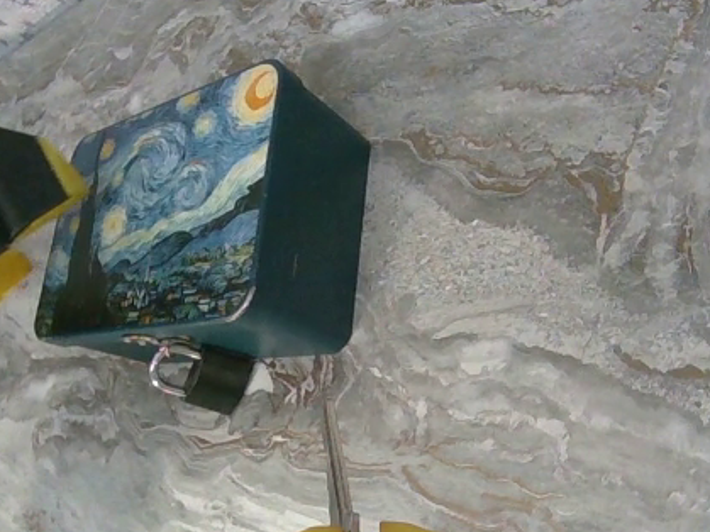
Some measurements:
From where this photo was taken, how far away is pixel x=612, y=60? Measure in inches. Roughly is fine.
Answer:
The camera is 12 inches from pixel x=612, y=60.
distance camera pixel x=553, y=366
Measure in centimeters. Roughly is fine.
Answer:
Approximately 27 centimeters.
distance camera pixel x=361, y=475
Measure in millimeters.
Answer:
It's about 302 millimeters away.
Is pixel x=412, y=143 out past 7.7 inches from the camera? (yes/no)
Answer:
yes
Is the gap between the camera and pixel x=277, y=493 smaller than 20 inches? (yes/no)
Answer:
yes
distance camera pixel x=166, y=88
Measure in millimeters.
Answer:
That's 517 millimeters.
